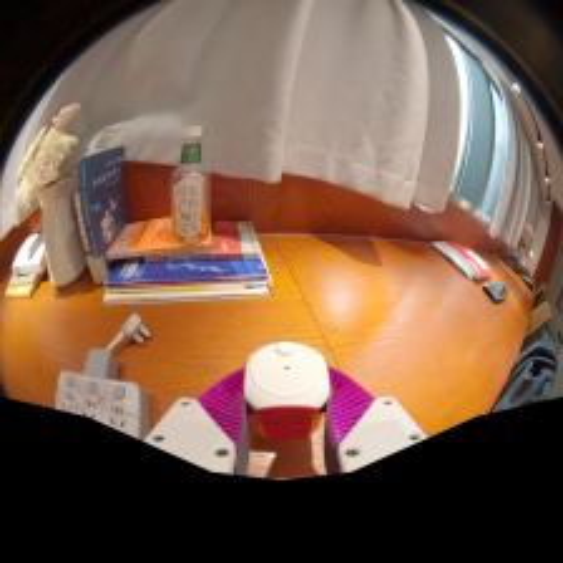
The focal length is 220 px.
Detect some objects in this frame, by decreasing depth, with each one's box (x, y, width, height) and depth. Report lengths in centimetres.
orange book: [106, 216, 105, 43], 35.0 cm
blue book: [106, 259, 163, 28], 32.0 cm
clear glass bottle: [171, 126, 40, 123], 29.5 cm
white power strip: [337, 397, 90, 76], 6.9 cm

